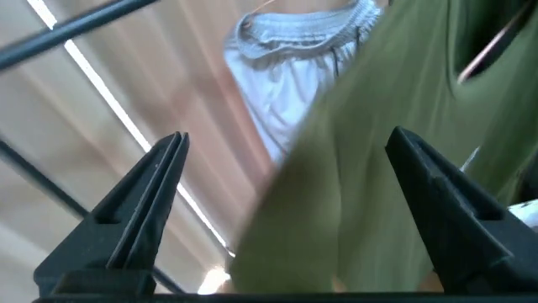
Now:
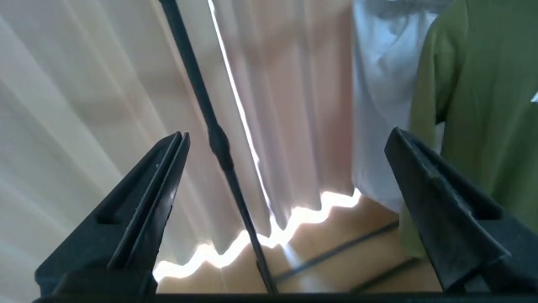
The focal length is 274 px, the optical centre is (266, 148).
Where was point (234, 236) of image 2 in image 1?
[203, 285]
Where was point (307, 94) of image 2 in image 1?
[229, 141]
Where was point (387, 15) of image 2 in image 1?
[260, 67]
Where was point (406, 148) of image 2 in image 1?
on the gripper
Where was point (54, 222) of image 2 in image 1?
out of view
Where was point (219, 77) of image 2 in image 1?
[130, 147]
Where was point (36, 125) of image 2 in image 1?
out of view
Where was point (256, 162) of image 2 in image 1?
[198, 214]
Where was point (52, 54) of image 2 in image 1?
out of view
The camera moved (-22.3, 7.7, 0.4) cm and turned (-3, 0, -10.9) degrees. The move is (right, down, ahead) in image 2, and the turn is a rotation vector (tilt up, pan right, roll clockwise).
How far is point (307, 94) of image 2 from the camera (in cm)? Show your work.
In image 1: (229, 141)
Lens distortion: small
With the camera's turn undone = (229, 141) rotated by (3, 0, 10.9) degrees = (232, 120)
Parallax in x = 232 - 307 = -75 px
Pixels from centre = 232 - 266 = -34 px
Depth = (focal length * move right - pixels from centre * move ahead) / parallax = (274 * (-22.3) - (-34) * 0.4) / (-75) = (-6110.2 - (-13.6)) / (-75) = -6096.6 / (-75) = 81.3 cm
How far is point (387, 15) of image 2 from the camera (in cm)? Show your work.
In image 1: (260, 67)
Lens distortion: small
With the camera's turn undone = (260, 67) rotated by (3, 0, 10.9) degrees = (277, 52)
Parallax in x = 277 - 387 = -110 px
Pixels from centre = 277 - 266 = 11 px
Depth = (focal length * move right - pixels from centre * move ahead) / parallax = (274 * (-22.3) - 11 * 0.4) / (-110) = (-6110.2 - 4.4) / (-110) = -6114.6 / (-110) = 55.6 cm
